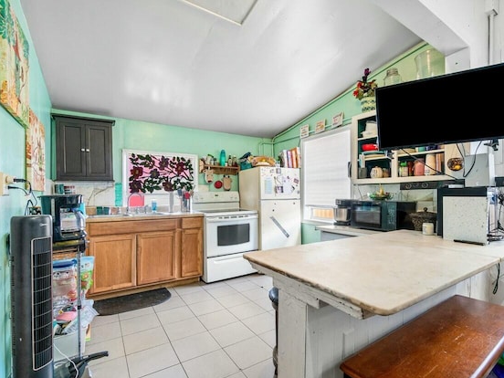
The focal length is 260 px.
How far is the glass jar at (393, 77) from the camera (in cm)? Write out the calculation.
Opposite edges: (383, 80), (402, 80)
True size ≈ 19.9 cm
Size in pixels = 402 − 383 = 19 px
Distance from the camera = focal length × true size ÷ size in pixels = 260 × 19.9 ÷ 19 = 272.3 cm
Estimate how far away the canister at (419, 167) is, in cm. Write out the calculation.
Opposite edges: (419, 158), (419, 176)
True size ≈ 16.7 cm
Size in pixels = 176 − 158 = 18 px
Distance from the camera = focal length × true size ÷ size in pixels = 260 × 16.7 ÷ 18 = 241.2 cm
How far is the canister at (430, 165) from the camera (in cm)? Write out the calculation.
Opposite edges: (430, 153), (430, 175)
True size ≈ 20.2 cm
Size in pixels = 175 − 153 = 22 px
Distance from the camera = focal length × true size ÷ size in pixels = 260 × 20.2 ÷ 22 = 238.7 cm
